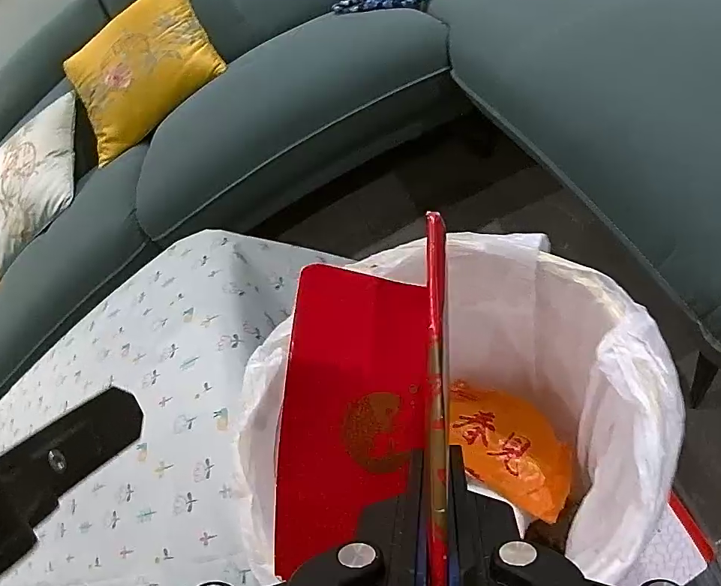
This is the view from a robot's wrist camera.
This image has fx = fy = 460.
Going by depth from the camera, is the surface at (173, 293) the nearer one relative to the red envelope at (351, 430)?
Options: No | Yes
No
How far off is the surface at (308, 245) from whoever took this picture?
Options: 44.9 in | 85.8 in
44.9 in
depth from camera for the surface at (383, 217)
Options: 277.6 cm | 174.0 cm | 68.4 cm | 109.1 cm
109.1 cm
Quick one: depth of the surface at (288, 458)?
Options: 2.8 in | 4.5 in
4.5 in
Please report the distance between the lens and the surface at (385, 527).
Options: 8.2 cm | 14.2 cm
8.2 cm
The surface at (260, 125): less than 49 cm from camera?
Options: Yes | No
No
